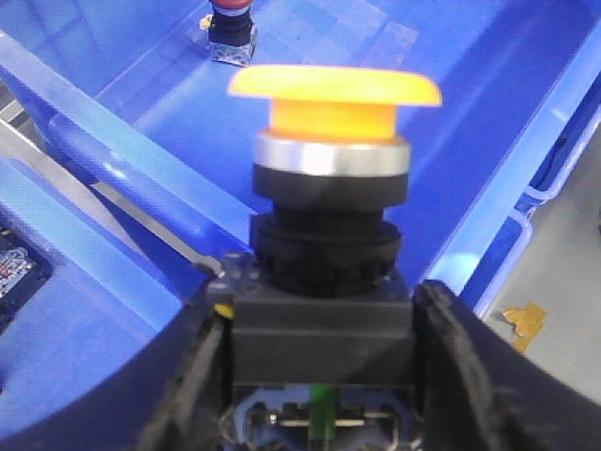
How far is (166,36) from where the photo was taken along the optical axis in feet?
1.36

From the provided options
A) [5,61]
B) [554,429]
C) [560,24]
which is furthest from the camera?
[560,24]

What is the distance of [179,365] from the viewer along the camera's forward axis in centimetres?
8.2

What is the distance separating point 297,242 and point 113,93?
13.55 inches

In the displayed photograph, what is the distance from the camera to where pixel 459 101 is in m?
0.47

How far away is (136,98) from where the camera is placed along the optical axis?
0.43 metres

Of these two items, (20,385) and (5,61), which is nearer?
(5,61)

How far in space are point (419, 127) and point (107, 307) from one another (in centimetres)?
27.8

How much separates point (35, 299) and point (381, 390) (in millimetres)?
357

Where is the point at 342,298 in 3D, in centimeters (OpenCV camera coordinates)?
(0.8, 1.3, 10.4)

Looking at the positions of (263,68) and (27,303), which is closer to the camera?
(263,68)

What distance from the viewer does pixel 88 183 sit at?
42.7cm

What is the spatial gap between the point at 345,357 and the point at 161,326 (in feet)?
0.51

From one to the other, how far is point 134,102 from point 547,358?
43.93 inches

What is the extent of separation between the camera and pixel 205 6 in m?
0.43

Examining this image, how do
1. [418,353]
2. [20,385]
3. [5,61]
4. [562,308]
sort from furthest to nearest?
[562,308] > [20,385] > [5,61] > [418,353]

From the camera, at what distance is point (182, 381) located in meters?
0.08

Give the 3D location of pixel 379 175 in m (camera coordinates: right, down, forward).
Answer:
(0.014, -0.009, 0.102)

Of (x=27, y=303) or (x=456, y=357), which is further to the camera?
(x=27, y=303)

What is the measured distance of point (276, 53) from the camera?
48.9 centimetres

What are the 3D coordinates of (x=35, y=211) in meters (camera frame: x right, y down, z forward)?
(-0.119, -0.007, 0.261)

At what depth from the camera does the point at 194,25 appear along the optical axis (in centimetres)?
43.5

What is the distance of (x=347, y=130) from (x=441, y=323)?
0.123 feet
